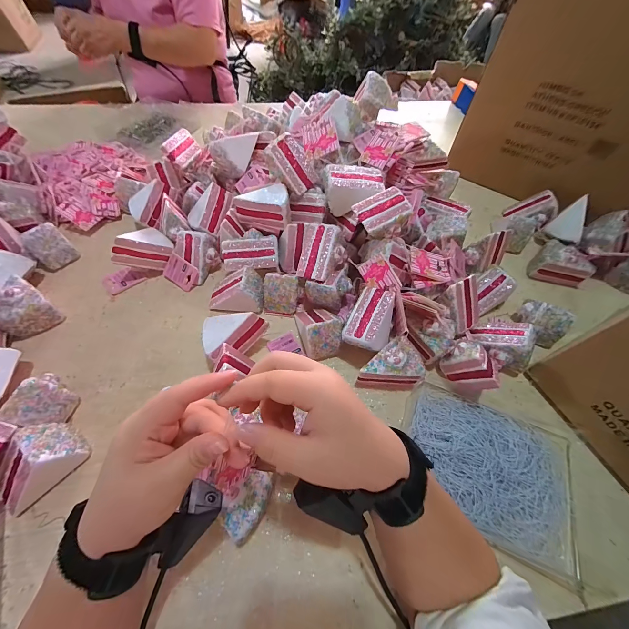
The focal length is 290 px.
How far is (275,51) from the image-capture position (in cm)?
211.5

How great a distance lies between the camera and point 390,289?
0.416 meters

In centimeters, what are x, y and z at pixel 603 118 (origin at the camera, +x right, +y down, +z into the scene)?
(54.3, -36.7, 53.8)

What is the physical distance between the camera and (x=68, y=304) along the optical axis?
48.0cm

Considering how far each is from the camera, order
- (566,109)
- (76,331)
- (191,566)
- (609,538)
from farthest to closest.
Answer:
(566,109) → (76,331) → (609,538) → (191,566)

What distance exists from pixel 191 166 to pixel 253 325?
396mm

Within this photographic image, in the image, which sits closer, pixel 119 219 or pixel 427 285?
pixel 427 285

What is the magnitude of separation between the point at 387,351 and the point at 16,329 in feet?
1.763

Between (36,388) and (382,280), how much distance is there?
462 millimetres

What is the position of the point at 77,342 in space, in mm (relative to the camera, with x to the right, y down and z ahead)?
(-365, 44, 443)

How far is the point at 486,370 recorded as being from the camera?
1.169 feet

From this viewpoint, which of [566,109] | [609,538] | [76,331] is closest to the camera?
[609,538]

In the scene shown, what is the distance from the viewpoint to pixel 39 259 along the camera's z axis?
484 millimetres

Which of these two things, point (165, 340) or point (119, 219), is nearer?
point (165, 340)

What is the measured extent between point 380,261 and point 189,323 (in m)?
0.320

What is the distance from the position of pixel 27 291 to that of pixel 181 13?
32.04 inches

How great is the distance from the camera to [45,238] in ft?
1.579

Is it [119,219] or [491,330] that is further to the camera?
[119,219]

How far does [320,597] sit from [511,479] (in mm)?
263

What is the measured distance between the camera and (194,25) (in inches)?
29.75

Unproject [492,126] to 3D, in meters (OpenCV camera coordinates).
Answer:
(0.398, -0.420, 0.643)

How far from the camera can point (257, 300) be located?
18.24 inches

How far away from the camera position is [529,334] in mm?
415
